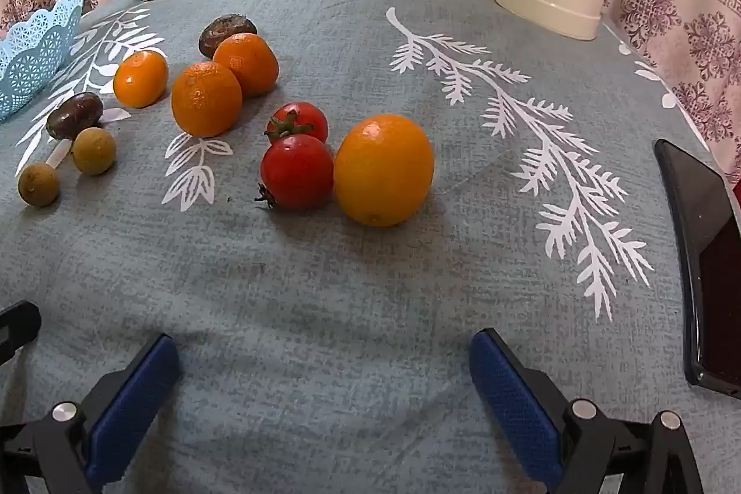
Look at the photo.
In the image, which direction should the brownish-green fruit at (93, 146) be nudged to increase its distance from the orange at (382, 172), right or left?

left

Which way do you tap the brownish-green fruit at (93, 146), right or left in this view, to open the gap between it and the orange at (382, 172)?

left

